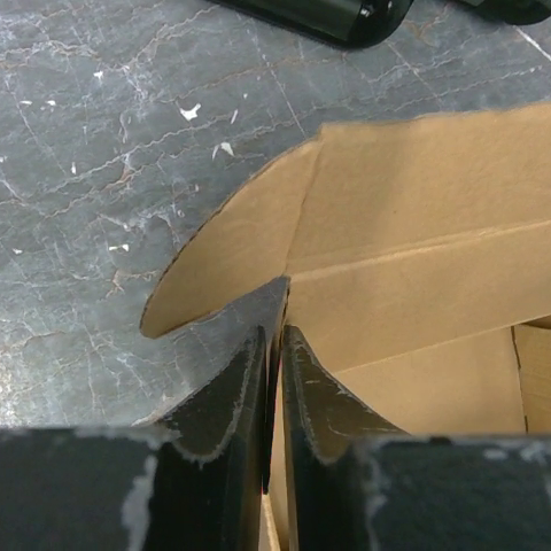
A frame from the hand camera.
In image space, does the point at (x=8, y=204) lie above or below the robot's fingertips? above
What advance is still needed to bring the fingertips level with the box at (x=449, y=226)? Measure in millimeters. 14 mm
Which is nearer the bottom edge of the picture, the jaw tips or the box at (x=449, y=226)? the jaw tips
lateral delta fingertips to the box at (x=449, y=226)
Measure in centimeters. 4.7 cm to the right
